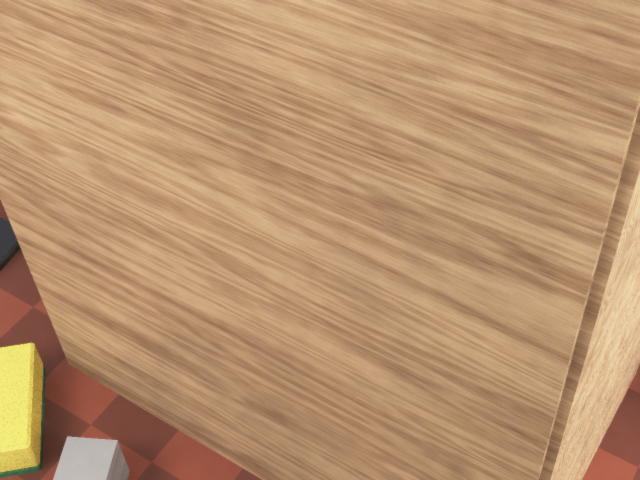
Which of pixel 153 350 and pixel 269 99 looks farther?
pixel 153 350

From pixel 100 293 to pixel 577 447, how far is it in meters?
0.291

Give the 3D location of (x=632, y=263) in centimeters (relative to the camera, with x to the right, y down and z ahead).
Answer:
(12.3, 0.9, 36.8)

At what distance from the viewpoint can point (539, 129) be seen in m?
0.291

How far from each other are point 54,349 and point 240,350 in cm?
24.5

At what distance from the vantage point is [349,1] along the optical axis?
301 millimetres

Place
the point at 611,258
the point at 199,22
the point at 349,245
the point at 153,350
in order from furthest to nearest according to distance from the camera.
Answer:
the point at 153,350
the point at 349,245
the point at 199,22
the point at 611,258

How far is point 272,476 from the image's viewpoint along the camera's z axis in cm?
60.8

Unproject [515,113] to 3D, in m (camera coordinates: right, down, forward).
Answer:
(0.061, -0.040, 0.293)

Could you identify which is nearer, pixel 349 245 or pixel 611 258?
pixel 611 258

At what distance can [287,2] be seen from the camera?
317 mm

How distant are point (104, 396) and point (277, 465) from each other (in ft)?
0.506

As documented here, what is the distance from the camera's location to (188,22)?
1.162ft

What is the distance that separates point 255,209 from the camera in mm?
412

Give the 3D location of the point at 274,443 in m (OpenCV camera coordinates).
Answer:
(-0.028, 0.124, 0.570)

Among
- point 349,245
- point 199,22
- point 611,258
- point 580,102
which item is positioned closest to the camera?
point 580,102

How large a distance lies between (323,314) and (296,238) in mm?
47

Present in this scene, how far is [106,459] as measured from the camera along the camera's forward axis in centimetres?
59.1

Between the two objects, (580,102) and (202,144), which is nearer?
(580,102)

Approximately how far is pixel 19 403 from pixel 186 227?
0.818ft

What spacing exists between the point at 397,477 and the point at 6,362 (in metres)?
0.303

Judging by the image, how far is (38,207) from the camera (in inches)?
21.28

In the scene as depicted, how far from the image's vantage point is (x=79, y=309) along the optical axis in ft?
1.994
